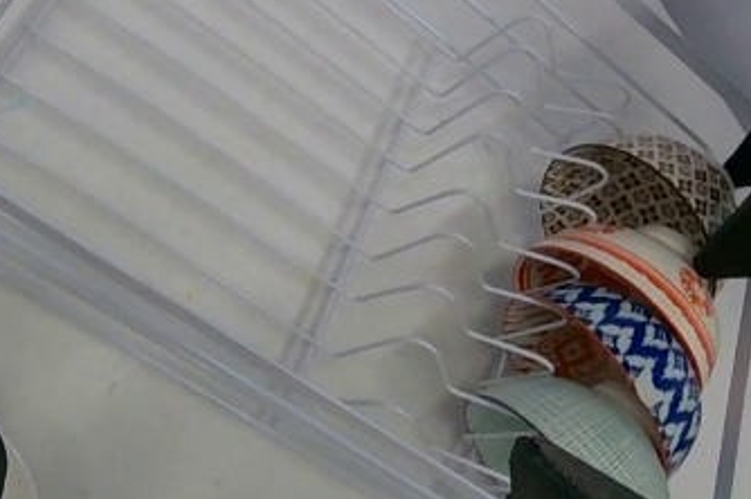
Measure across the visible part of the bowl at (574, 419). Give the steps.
True span: about 9.0 cm
Opposite edges: (466, 414), (656, 449)
Apparent span = sqrt((656 - 466)^2 + (449 - 414)^2) = 193 px
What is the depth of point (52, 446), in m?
0.38
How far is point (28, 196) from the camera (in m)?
0.40
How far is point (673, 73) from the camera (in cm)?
67.9
